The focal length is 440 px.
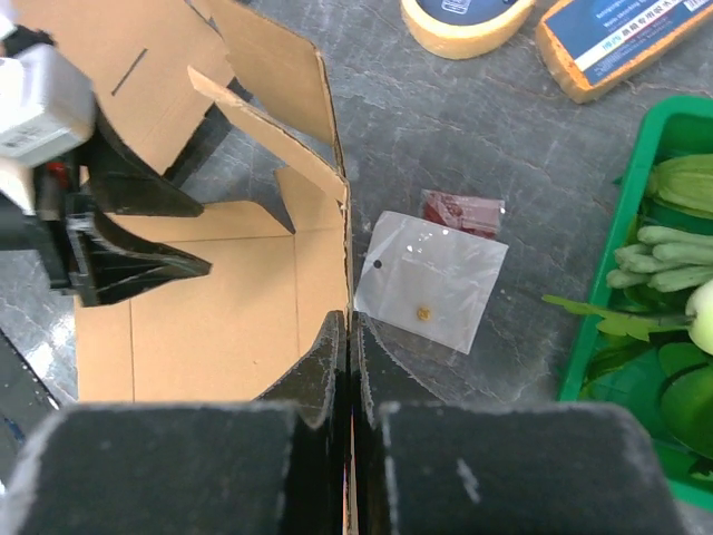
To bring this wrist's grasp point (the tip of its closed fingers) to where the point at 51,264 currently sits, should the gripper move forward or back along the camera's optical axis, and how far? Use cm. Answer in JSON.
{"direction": "forward", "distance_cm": 10.4}

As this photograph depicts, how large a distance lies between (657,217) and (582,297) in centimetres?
7.7

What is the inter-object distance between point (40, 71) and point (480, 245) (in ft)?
0.957

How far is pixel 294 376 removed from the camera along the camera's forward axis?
0.091 metres

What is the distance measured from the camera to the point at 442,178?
1.199ft

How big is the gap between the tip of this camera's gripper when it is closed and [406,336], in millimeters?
234

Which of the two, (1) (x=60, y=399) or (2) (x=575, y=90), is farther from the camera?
(1) (x=60, y=399)

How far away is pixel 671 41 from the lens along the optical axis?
0.297 m

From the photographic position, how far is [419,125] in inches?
14.55

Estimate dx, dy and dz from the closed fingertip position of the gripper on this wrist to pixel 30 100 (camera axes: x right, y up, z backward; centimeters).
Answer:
(-13.4, 8.9, -3.2)

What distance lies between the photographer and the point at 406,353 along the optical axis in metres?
0.375

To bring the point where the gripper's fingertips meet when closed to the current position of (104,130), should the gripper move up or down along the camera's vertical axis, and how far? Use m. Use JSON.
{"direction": "up", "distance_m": 0.102}

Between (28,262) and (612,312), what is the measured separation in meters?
0.555

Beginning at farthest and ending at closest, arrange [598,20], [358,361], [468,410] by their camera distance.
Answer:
[598,20]
[358,361]
[468,410]

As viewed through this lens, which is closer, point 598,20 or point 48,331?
point 598,20

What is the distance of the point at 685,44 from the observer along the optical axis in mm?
322

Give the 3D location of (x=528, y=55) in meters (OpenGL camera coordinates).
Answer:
(0.140, 0.172, -0.348)

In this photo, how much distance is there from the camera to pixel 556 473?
0.101 feet

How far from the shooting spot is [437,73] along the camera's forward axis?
36.5 cm

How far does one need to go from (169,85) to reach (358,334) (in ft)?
1.339

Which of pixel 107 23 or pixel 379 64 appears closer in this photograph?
pixel 379 64

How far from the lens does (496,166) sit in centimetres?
35.5

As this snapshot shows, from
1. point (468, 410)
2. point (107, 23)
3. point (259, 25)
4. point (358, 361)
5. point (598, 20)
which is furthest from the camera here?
point (107, 23)

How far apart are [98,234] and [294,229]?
18.2 centimetres

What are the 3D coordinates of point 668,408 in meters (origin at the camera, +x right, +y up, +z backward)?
(0.227, -0.101, -0.311)

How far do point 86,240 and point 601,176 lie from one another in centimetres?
35.9

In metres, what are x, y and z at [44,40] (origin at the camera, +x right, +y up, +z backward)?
(-0.140, 0.102, -0.194)
